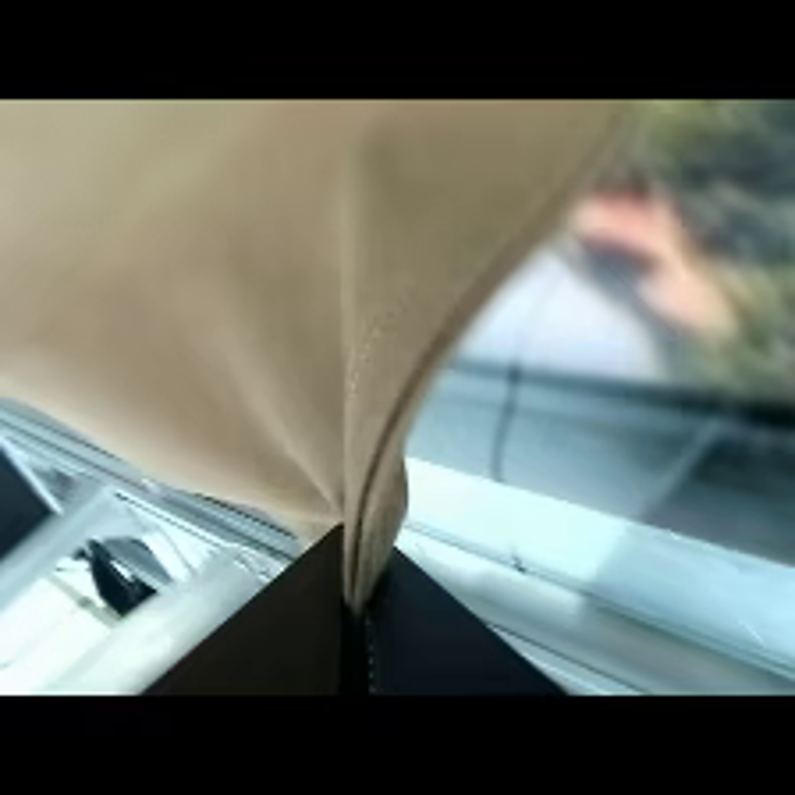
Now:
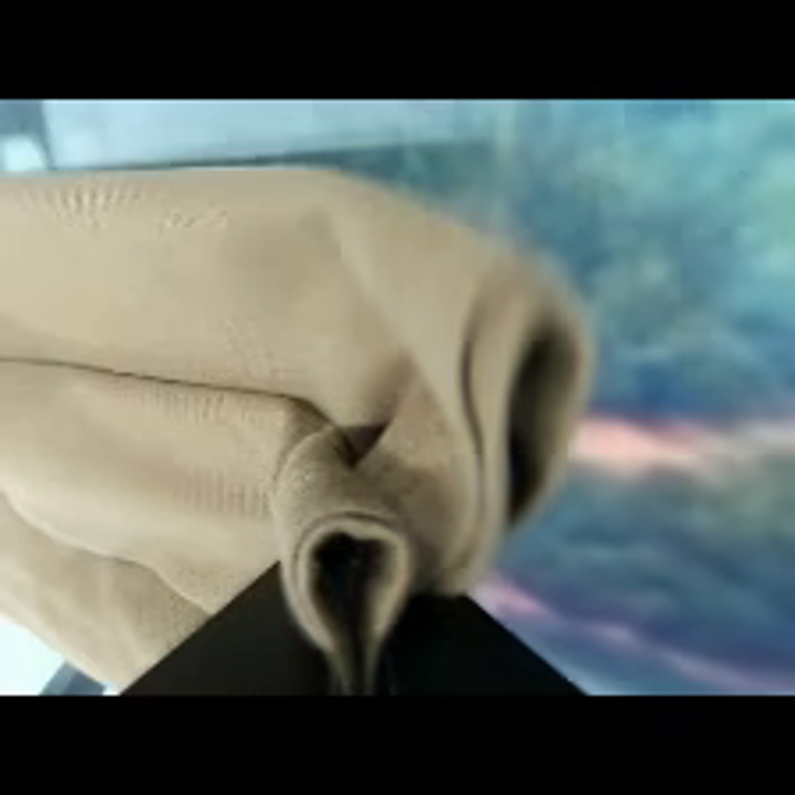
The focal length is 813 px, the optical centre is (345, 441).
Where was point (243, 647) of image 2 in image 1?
on the gripper
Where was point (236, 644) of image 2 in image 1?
on the gripper
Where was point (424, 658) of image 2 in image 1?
on the gripper
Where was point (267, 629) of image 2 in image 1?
on the gripper
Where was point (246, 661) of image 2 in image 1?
on the gripper
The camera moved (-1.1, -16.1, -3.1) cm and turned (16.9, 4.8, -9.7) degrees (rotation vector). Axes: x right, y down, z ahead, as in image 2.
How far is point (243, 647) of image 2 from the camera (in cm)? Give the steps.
In image 1: it moves with the camera, so can't triangulate
Depth by eye ≈ 13.3 cm
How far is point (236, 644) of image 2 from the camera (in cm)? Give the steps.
In image 1: it moves with the camera, so can't triangulate
Depth by eye ≈ 13.4 cm
